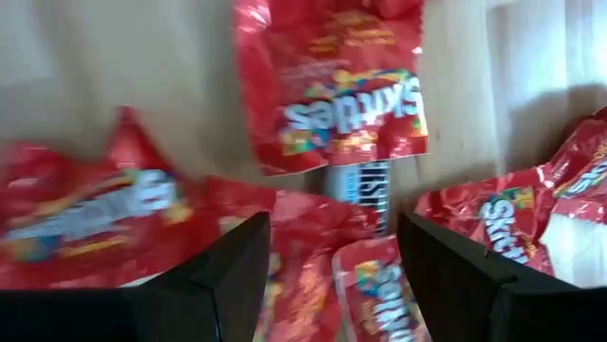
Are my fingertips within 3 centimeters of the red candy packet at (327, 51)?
No.
